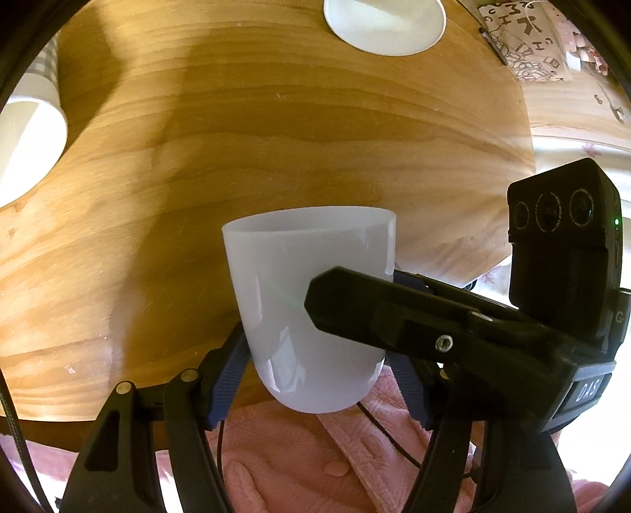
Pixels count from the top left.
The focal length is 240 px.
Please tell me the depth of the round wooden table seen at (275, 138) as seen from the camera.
112 mm.
